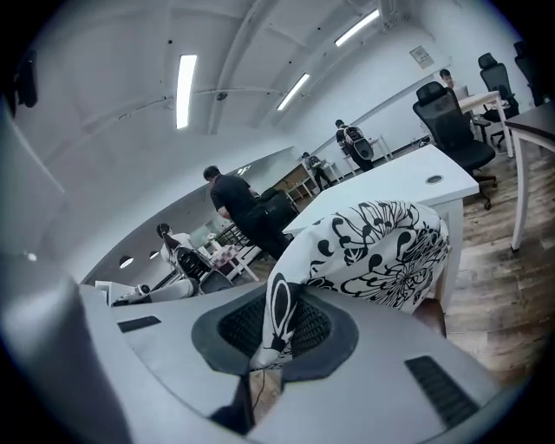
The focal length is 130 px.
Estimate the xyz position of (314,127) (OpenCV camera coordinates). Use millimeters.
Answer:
(1330, -3342, 4129)

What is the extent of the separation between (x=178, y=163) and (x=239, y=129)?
218.5 cm

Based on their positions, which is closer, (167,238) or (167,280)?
(167,238)

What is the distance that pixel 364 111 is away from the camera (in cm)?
280.8

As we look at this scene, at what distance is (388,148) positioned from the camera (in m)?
2.836

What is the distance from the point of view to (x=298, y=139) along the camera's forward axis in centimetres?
482.7

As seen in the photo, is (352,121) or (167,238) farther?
(352,121)

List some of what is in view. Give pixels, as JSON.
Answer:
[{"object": "cushion", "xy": [374, 251]}]

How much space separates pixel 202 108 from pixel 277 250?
11.543 feet

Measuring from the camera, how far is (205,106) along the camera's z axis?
227.7 centimetres

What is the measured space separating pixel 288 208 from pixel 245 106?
3.294 metres

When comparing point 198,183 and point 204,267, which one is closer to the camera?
point 204,267

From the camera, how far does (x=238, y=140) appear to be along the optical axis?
362.6cm

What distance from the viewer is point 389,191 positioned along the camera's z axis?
1.367 feet

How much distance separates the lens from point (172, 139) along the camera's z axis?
8.111 feet

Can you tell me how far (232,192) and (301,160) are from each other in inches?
189.99

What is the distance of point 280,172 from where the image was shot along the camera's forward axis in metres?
5.725

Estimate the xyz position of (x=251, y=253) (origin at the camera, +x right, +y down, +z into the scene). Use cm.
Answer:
(-69.2, 90.3, 330.1)
